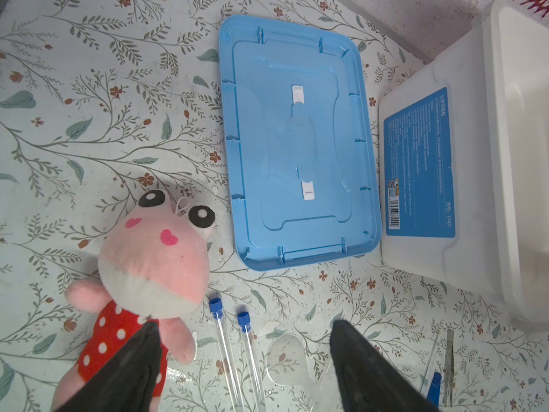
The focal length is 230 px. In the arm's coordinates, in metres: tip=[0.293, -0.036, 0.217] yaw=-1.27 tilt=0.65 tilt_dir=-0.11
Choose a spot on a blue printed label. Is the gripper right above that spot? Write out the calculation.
Blue printed label: at (416, 135)
Spot straight below the gripper: (204, 274)
Error right in the picture ~ 0.298 m
Error up in the picture ~ 0.165 m
Picture right, in the arm's axes = (cos(yaw), sin(yaw)) = (cos(-1.27), sin(-1.27)) = (0.296, -0.955)
Picture up, in the arm's axes = (-sin(yaw), cos(yaw)) = (0.955, 0.296)
Move = error right * picture right + error up * picture up = 0.298 * (0.296, -0.955) + 0.165 * (0.955, 0.296) = (0.246, -0.236) m
Goal = tip + move = (0.293, -0.036) + (0.246, -0.236) = (0.539, -0.272) m
Length of the move = sqrt(0.246**2 + (-0.236)**2) = 0.341 m
Lined up (within 0.02 m)? 0.341 >= 0.02, so no
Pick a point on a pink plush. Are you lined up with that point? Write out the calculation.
Pink plush: at (153, 256)
Spot straight below the gripper: (204, 274)
Error right in the picture ~ -0.046 m
Error up in the picture ~ 0.018 m
Picture right, in the arm's axes = (cos(yaw), sin(yaw)) = (cos(-1.27), sin(-1.27)) = (0.296, -0.955)
Picture up, in the arm's axes = (-sin(yaw), cos(yaw)) = (0.955, 0.296)
Move = error right * picture right + error up * picture up = -0.046 * (0.296, -0.955) + 0.018 * (0.955, 0.296) = (0.004, 0.049) m
Goal = tip + move = (0.293, -0.036) + (0.004, 0.049) = (0.297, 0.013) m
Length of the move = sqrt(0.004**2 + 0.049**2) = 0.049 m
Lined up (within 0.02 m)? 0.049 >= 0.02, so no
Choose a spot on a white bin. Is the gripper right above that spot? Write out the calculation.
White bin: at (503, 118)
Spot straight below the gripper: (204, 274)
Error right in the picture ~ 0.286 m
Error up in the picture ~ 0.145 m
Picture right, in the arm's axes = (cos(yaw), sin(yaw)) = (cos(-1.27), sin(-1.27)) = (0.296, -0.955)
Picture up, in the arm's axes = (-sin(yaw), cos(yaw)) = (0.955, 0.296)
Move = error right * picture right + error up * picture up = 0.286 * (0.296, -0.955) + 0.145 * (0.955, 0.296) = (0.223, -0.230) m
Goal = tip + move = (0.293, -0.036) + (0.223, -0.230) = (0.516, -0.266) m
Length of the move = sqrt(0.223**2 + (-0.230)**2) = 0.320 m
Lined up (within 0.02 m)? 0.320 >= 0.02, so no
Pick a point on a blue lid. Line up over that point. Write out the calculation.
Blue lid: at (295, 115)
Spot straight below the gripper: (204, 274)
Error right in the picture ~ 0.140 m
Error up in the picture ~ 0.202 m
Picture right, in the arm's axes = (cos(yaw), sin(yaw)) = (cos(-1.27), sin(-1.27)) = (0.296, -0.955)
Picture up, in the arm's axes = (-sin(yaw), cos(yaw)) = (0.955, 0.296)
Move = error right * picture right + error up * picture up = 0.140 * (0.296, -0.955) + 0.202 * (0.955, 0.296) = (0.234, -0.074) m
Goal = tip + move = (0.293, -0.036) + (0.234, -0.074) = (0.527, -0.110) m
Length of the move = sqrt(0.234**2 + (-0.074)**2) = 0.245 m
Lined up before the move (within 0.02 m)? 0.245 >= 0.02, so no
